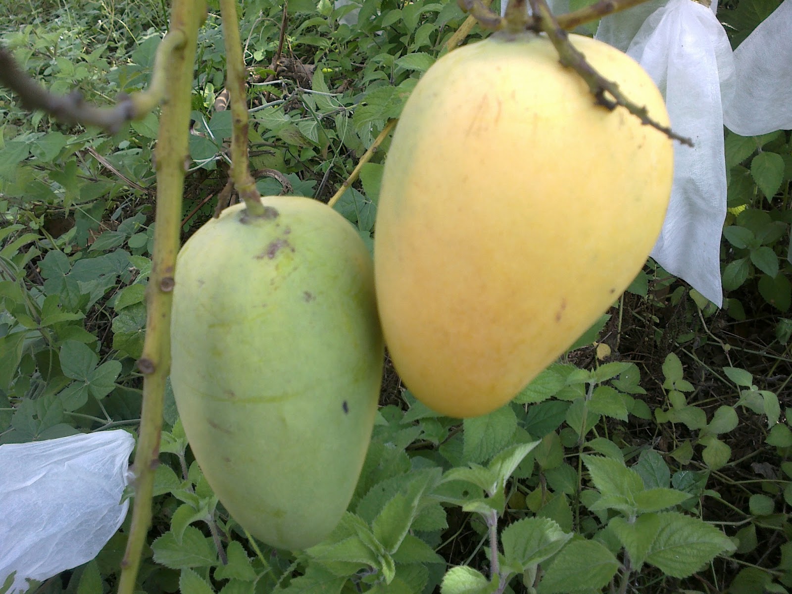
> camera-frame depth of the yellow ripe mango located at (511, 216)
~0.286 metres
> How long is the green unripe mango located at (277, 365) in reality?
~0.121 metres
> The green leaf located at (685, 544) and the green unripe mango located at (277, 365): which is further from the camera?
The green leaf
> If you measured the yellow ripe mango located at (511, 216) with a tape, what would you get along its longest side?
~0.124 metres
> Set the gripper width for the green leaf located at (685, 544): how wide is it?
~0.032 metres
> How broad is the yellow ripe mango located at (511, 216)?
~0.085 metres
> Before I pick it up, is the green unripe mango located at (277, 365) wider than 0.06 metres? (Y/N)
Y
